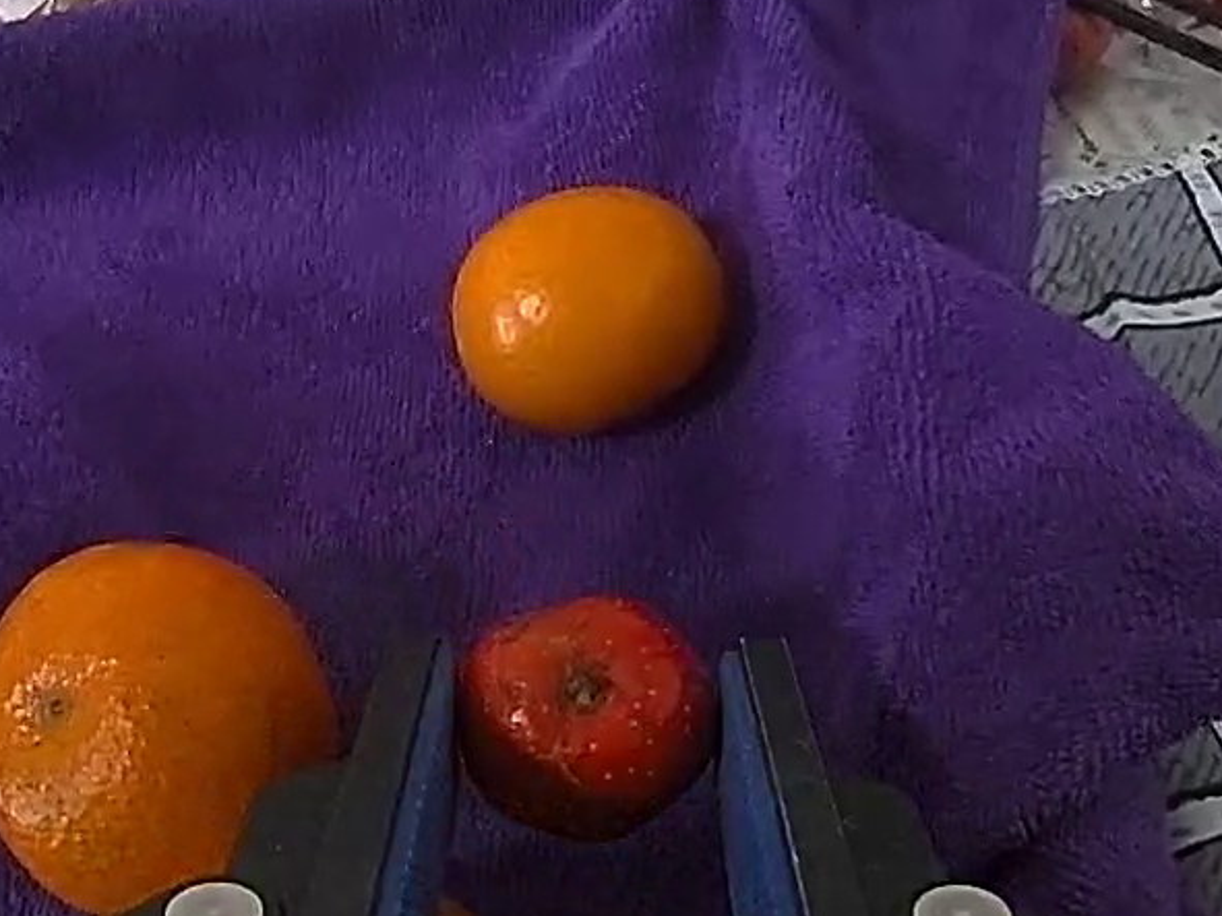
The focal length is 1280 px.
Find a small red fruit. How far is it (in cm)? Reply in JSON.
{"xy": [579, 701], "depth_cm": 11.0}
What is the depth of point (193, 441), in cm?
17.7
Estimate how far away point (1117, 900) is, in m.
0.097
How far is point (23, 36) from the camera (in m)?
0.206
